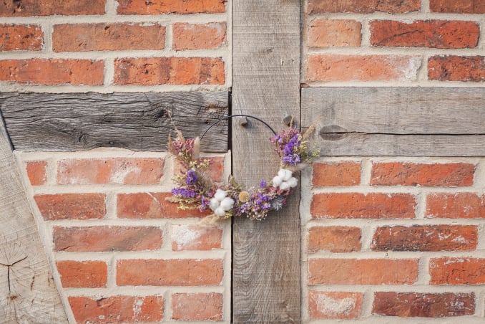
How big is the dried flower wreath along its longest side?

31.5 centimetres

how long is the thing, the red brick at (108,37)

24.0 centimetres

Say the depth of the red brick at (108,37).

106.5 centimetres

